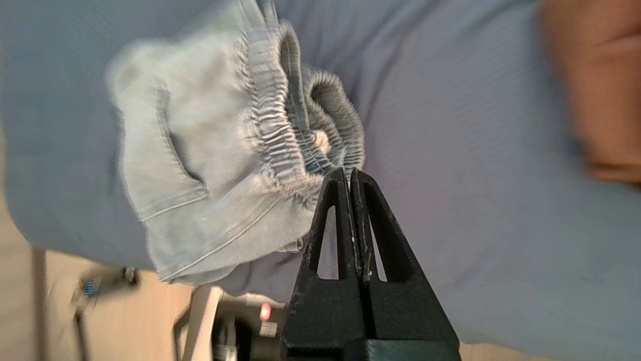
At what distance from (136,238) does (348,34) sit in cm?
37.8

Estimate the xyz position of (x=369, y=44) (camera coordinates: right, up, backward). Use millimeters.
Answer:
(48, 138, -322)

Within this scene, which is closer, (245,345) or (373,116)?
(373,116)

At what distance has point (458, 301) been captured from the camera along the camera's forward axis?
302 mm

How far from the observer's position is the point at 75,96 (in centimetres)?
41.3

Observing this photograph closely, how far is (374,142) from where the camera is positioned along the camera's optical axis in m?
0.330

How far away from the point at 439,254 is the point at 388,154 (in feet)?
0.359

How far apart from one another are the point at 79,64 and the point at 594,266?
61.9 cm

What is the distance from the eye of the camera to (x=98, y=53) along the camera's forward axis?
15.64 inches

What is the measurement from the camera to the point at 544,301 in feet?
0.937

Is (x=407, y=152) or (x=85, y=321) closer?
(x=407, y=152)

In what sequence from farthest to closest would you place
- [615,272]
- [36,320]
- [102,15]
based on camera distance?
[36,320] → [102,15] → [615,272]

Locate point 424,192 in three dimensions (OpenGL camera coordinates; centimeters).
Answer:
(10.1, -1.1, -31.2)

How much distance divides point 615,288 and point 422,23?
0.299 m

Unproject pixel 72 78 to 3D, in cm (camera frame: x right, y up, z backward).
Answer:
(-32.7, 13.3, -41.1)

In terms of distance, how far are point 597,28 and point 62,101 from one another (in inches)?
22.76

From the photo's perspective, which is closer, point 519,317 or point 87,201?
point 519,317

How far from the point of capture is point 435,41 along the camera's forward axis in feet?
0.980

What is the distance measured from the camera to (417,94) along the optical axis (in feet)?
1.018

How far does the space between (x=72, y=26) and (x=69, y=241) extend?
1.029 feet

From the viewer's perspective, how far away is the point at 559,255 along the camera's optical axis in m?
0.282

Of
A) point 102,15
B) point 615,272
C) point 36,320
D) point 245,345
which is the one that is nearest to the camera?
point 615,272

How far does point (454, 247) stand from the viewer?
303 millimetres
